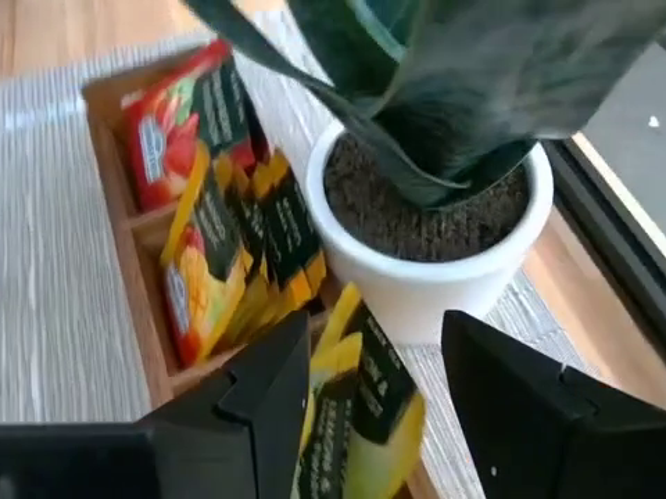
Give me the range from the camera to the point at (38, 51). 34.3 cm
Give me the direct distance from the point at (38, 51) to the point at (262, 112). 19.5 cm
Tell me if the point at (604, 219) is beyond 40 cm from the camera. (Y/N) N
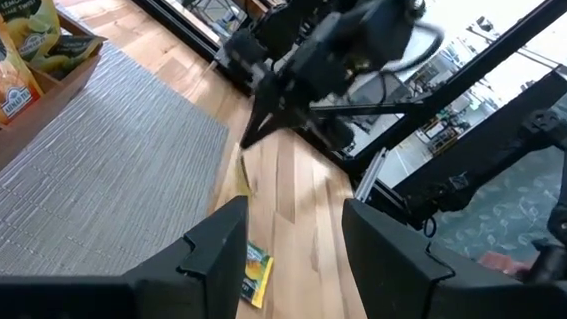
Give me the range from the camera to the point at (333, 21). 36.9 cm
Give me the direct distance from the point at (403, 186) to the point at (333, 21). 249.6 cm
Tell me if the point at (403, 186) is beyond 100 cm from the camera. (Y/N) Y
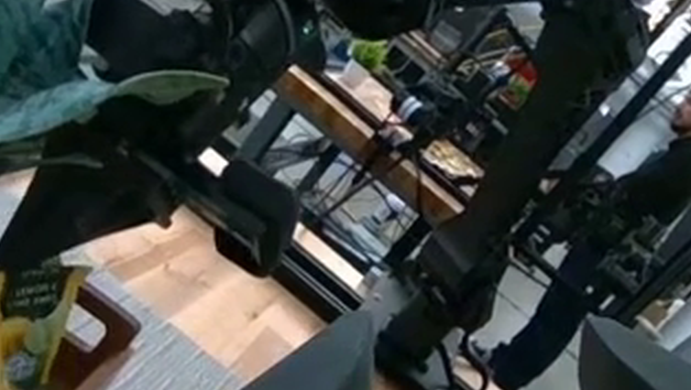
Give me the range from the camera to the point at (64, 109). 27.5 cm
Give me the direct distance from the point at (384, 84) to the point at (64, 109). 214.3 cm
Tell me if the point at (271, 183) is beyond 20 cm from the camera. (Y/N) Y
